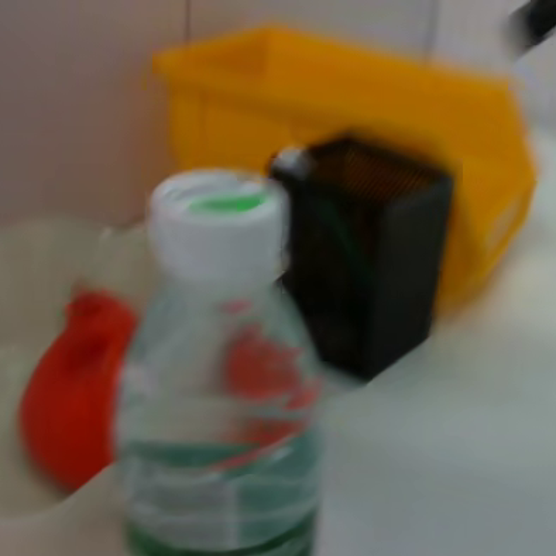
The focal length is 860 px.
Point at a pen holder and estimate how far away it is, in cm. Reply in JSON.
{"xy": [369, 256], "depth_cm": 41.7}
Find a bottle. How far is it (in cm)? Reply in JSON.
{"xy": [220, 452], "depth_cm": 22.3}
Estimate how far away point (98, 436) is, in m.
0.35
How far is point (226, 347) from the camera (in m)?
0.21
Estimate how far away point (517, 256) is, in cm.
63.7
